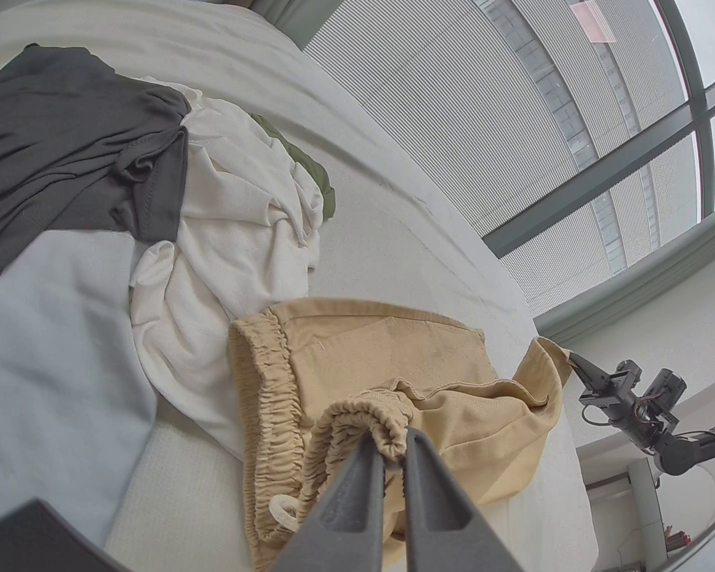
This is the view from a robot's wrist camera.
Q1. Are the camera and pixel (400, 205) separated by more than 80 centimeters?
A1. Nope.

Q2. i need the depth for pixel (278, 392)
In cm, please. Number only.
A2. 14

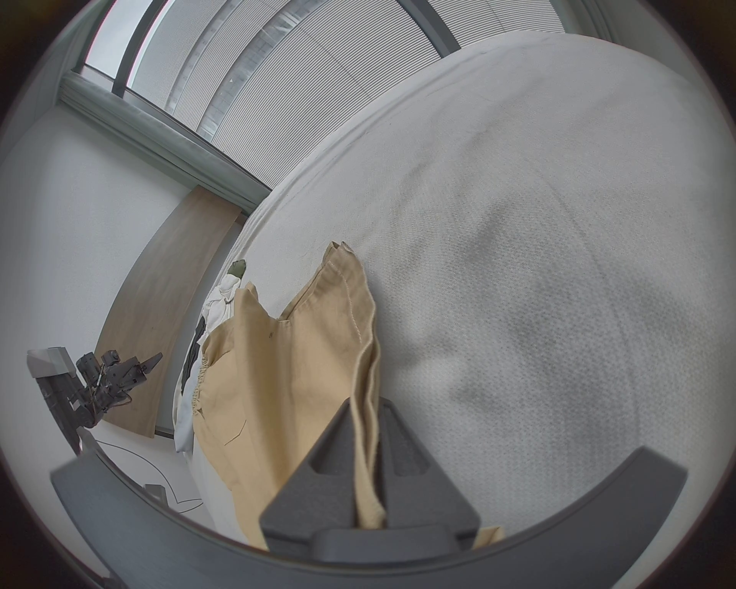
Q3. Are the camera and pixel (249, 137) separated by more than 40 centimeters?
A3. Yep.

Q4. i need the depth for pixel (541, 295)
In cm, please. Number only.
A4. 7

